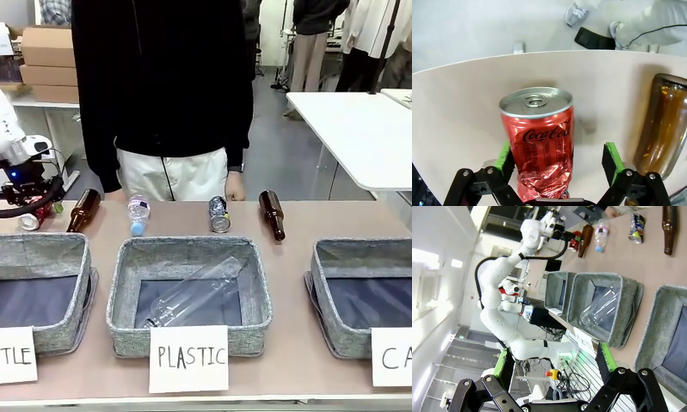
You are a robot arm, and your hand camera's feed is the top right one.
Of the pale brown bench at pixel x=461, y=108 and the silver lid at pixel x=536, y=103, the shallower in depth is the silver lid.
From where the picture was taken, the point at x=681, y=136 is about 11.0 cm away.
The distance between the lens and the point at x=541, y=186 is 11.4 cm.
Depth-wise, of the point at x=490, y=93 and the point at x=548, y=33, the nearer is the point at x=490, y=93.
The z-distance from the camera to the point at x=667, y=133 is 11.5 cm.
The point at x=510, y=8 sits 80.4 cm from the camera.
